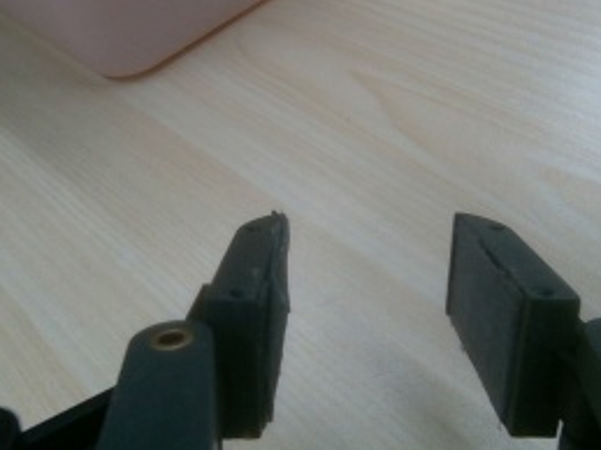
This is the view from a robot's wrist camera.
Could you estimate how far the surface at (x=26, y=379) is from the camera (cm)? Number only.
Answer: 14.5
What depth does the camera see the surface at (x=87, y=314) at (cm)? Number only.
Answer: 15.6
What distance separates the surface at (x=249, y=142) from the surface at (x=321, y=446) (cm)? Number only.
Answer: 11.2
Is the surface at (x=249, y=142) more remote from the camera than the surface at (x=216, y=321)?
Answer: Yes
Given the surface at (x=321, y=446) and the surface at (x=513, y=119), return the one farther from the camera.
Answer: surface at (x=513, y=119)
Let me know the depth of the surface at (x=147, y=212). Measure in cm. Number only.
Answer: 17.7
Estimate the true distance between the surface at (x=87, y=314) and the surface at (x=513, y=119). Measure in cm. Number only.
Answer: 16.0
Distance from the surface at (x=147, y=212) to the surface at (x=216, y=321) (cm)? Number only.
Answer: 11.4
